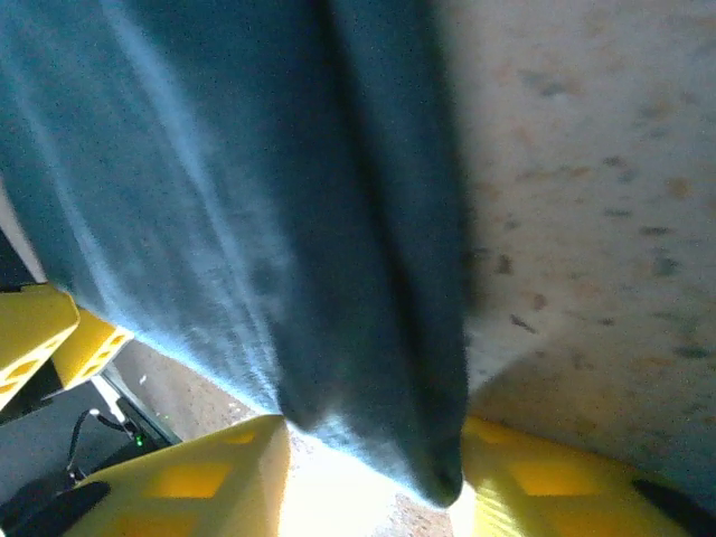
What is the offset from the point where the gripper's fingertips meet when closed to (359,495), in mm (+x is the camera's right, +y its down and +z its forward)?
(-1, 41, 55)

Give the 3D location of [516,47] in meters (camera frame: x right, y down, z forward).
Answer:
(0.017, -0.024, 0.047)

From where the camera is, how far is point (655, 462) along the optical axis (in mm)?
61

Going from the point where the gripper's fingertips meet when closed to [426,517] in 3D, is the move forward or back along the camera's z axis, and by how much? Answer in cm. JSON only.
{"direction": "forward", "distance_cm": 2.8}

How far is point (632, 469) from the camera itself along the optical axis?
2.58 inches

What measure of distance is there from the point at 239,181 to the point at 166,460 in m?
0.047

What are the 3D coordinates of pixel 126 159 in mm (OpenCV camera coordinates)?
(-59, -29, 110)

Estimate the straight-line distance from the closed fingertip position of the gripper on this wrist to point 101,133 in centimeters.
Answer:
10.2

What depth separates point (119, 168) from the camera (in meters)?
0.114

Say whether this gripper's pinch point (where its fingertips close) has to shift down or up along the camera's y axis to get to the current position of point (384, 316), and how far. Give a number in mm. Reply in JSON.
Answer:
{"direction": "up", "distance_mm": 27}

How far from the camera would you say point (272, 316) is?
0.279 ft

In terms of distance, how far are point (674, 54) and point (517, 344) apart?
4.2 centimetres

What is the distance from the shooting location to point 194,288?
0.110 m

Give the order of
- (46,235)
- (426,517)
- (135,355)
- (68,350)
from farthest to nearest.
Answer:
(135,355) > (68,350) > (46,235) > (426,517)

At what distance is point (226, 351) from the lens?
0.360ft

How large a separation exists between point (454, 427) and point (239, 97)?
67mm

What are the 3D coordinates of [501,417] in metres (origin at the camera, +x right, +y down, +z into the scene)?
(0.026, 0.026, 0.079)

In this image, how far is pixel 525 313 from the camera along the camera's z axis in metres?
0.064

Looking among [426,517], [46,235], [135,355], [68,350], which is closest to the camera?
[426,517]

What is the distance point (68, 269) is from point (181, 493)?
12.9 centimetres

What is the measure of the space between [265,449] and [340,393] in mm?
17

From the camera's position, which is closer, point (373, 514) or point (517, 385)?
point (517, 385)

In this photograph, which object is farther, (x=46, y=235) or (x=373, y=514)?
(x=46, y=235)

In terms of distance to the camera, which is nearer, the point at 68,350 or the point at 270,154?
the point at 270,154

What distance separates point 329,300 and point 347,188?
0.065ft

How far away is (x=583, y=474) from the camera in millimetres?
66

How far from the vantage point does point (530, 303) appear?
2.44 inches
